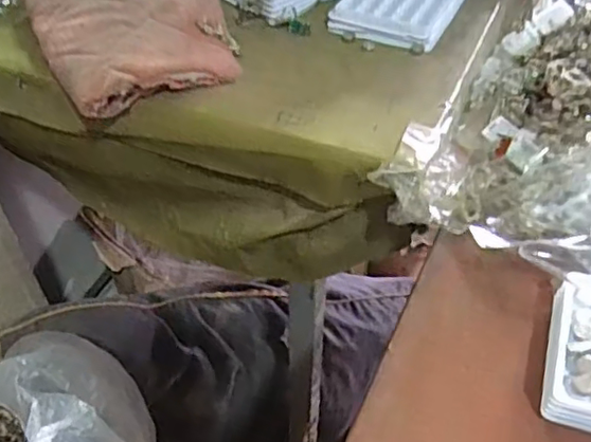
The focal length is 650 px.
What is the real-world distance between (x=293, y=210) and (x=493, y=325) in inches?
7.44

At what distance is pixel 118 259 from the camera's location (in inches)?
41.16

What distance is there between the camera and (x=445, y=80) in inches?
21.07

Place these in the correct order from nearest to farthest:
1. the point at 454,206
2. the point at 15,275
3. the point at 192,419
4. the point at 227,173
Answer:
the point at 454,206 → the point at 227,173 → the point at 15,275 → the point at 192,419

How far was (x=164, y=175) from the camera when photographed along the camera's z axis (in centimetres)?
57.2

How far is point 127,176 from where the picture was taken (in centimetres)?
59.1

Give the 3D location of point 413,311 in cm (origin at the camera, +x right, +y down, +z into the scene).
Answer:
(7.5, 5.9, 41.7)

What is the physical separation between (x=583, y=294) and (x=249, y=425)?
550 millimetres

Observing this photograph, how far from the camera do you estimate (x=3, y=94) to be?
56.7cm

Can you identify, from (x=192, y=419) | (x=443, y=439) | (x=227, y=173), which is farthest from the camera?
(x=192, y=419)

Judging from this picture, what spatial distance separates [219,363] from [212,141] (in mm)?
401

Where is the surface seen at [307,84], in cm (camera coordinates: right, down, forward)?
(0.8, -10.8, 53.7)

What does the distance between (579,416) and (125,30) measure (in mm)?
434

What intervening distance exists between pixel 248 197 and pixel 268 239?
0.04m

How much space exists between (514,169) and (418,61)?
0.418 ft

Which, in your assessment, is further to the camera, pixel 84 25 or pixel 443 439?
pixel 84 25

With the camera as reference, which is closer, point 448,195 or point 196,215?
point 448,195

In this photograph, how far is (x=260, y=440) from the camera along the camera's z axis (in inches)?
33.20

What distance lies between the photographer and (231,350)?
0.83 m

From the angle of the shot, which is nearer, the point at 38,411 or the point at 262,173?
the point at 38,411

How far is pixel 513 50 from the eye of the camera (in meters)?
0.59

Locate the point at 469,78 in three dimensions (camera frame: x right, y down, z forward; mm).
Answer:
(142, -115, 565)

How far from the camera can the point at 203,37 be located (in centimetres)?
55.0
